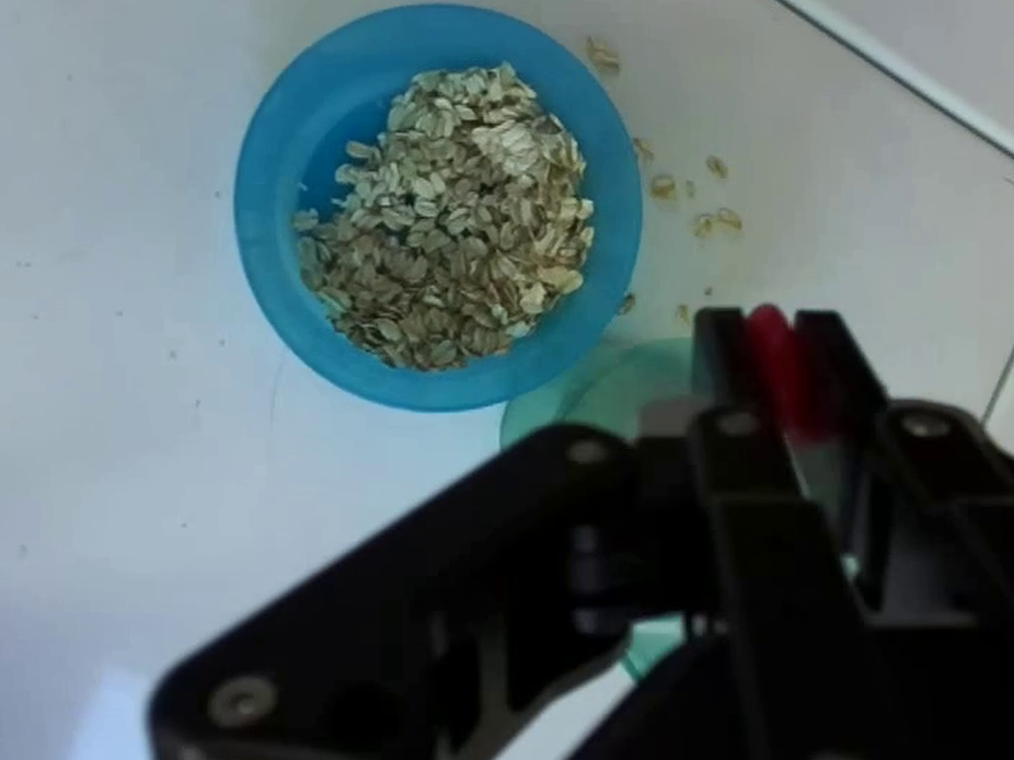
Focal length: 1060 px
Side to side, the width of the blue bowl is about 12.1 centimeters.
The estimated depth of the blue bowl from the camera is 33.0 centimeters.
